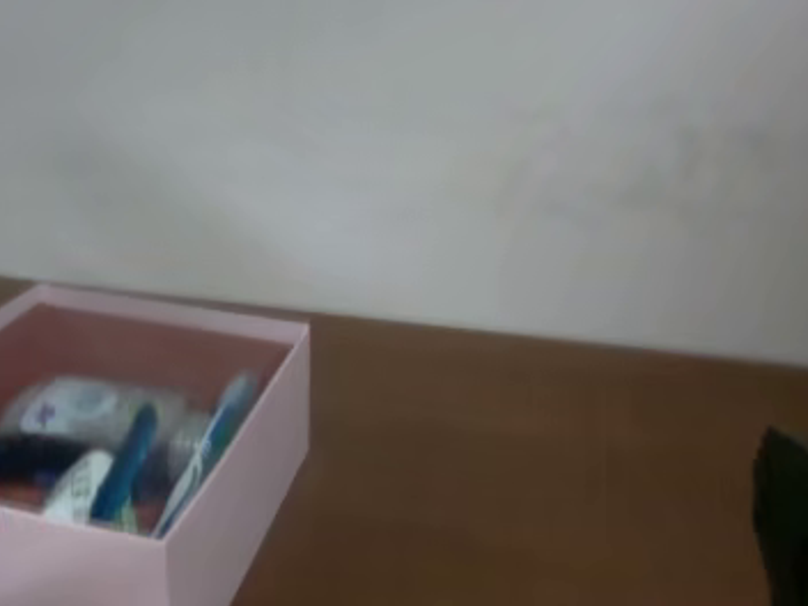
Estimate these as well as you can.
With depth held fixed, what translation aligns the gripper with the soap box @ 65,575?
A. right: 114 mm, then up: 190 mm
B. left: 114 mm, then up: 190 mm
C. left: 114 mm, then down: 190 mm
D. right: 114 mm, then down: 190 mm
C. left: 114 mm, then down: 190 mm
I want to know how far the soap box @ 65,575 is from the camera.
A. 301 mm
B. 168 mm
A. 301 mm
